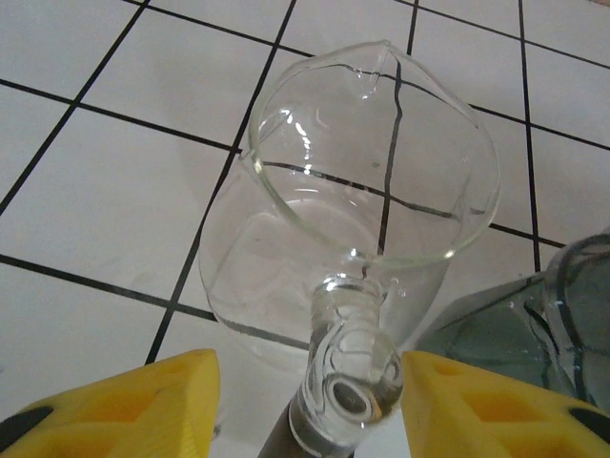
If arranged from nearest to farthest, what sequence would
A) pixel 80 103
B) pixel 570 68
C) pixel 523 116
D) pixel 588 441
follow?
pixel 588 441
pixel 80 103
pixel 523 116
pixel 570 68

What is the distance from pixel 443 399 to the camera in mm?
68

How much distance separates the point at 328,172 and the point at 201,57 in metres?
0.131

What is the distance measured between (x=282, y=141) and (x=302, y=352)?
0.112 m

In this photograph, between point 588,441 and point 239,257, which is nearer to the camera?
point 588,441

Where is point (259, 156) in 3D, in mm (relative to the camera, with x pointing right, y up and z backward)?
(-23, 40, -201)

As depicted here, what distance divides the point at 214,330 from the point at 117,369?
4.6 centimetres

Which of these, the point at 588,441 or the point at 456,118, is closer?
the point at 588,441

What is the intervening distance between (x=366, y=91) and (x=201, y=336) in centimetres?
16.6

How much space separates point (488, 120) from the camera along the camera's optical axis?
0.278 meters

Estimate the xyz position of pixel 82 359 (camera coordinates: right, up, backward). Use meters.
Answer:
(-0.100, -0.058, -0.169)

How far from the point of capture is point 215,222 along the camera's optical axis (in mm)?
207

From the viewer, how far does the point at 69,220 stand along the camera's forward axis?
19.4cm

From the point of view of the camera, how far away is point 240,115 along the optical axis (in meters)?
0.242

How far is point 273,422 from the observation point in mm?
170

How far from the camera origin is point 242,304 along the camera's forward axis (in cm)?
18.8

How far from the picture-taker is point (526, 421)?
2.54 inches

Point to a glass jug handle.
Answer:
(345, 377)
